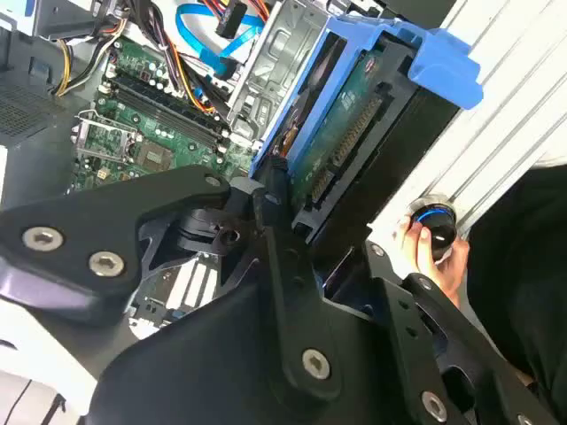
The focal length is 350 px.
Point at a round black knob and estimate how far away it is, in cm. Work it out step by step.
Location: (436, 216)
Edges: (426, 205), (450, 246)
Apparent size = sqrt((450 - 426)^2 + (246 - 205)^2) = 48 px
Real size ≈ 6.4 cm
Distance = focal length * real size / apparent size = 350 * 6.4 / 48 = 46.7 cm
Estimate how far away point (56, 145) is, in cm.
39.6
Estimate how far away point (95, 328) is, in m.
0.063
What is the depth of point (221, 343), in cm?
6.6
